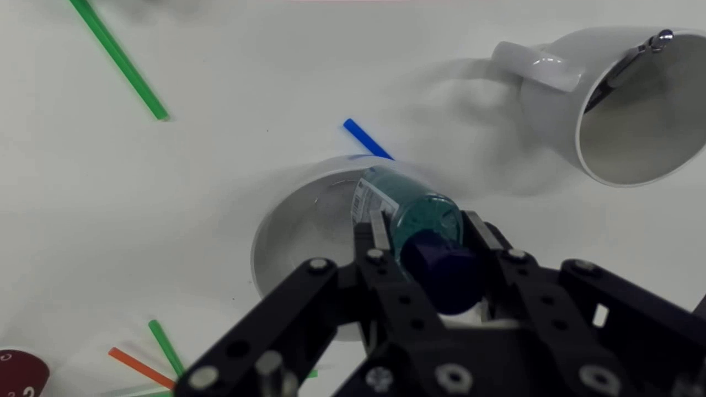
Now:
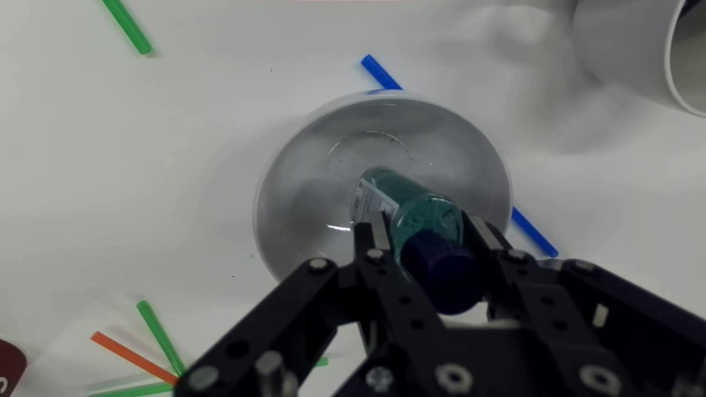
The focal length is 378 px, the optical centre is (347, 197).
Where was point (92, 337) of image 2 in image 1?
[109, 352]
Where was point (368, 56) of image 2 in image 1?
[349, 120]
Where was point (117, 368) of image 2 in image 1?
[130, 378]
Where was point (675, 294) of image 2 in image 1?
hidden
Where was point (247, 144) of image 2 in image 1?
[247, 189]
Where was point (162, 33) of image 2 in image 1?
[177, 102]
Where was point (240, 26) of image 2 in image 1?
[242, 97]
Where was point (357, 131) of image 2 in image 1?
[341, 180]
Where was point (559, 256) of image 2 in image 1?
hidden
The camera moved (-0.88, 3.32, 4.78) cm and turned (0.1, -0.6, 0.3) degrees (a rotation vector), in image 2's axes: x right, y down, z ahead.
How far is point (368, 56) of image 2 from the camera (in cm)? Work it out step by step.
In image 1: (349, 120)
Lens distortion: small
With the camera's turn undone = (349, 120) rotated by (-0.1, 0.6, -0.3) degrees = (353, 121)
Shift in y = 121 − 56 = 65 px
Pixels from centre = 121 − 197 = -76 px
Depth = (focal length × move down − pixels from centre × move ahead) / shift = (378 × 3.32 − (-76) × 4.78) / 65 = (1254.96 − (-363.28)) / 65 = 1618.24 / 65 = 24.9 cm
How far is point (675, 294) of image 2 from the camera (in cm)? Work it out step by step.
In image 1: hidden, so can't triangulate
Depth ≈ 39.2 cm
